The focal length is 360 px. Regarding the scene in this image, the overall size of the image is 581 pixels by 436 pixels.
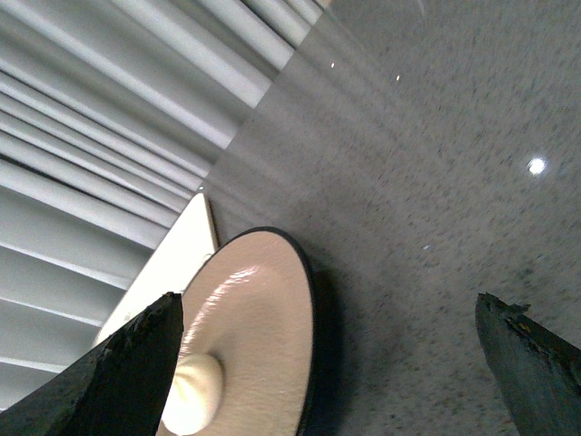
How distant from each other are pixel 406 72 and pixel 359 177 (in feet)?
0.377

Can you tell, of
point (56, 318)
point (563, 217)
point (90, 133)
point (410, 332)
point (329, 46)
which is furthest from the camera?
point (56, 318)

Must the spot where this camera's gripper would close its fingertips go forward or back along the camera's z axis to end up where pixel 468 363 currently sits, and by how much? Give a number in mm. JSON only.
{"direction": "forward", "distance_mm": 78}

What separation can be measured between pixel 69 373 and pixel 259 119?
581 millimetres

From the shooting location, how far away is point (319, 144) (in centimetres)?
40.3

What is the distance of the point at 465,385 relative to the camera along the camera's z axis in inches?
6.88

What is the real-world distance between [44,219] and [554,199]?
0.749 metres

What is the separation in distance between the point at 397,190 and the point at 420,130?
55 mm

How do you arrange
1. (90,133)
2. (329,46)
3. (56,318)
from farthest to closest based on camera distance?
(56,318) > (90,133) > (329,46)

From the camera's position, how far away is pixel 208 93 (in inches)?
25.26

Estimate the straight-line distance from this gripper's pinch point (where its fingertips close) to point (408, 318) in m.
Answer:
0.136

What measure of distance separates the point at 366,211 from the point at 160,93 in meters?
0.450

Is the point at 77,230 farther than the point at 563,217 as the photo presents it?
Yes

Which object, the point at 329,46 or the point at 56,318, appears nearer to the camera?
the point at 329,46

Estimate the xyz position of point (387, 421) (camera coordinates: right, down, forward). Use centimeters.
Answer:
(5.2, 10.9, 19.5)

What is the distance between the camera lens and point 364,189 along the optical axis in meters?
0.305

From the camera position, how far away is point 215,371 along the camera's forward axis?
11.32 inches

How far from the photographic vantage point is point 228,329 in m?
0.318

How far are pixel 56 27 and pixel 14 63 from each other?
0.078 meters

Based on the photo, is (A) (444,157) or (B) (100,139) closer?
(A) (444,157)

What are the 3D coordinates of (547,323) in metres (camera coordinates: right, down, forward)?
(0.117, 0.046, 0.162)

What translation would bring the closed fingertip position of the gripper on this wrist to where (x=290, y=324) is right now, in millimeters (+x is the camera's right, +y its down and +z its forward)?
(-8, 48, 148)

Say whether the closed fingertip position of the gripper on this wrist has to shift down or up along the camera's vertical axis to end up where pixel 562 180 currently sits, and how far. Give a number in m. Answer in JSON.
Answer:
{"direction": "up", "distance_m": 0.044}

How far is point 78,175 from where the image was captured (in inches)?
23.94

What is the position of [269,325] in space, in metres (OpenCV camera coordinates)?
(-0.017, 0.080, 0.279)

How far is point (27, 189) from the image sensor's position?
0.594 metres

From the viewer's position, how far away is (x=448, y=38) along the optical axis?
0.312 metres
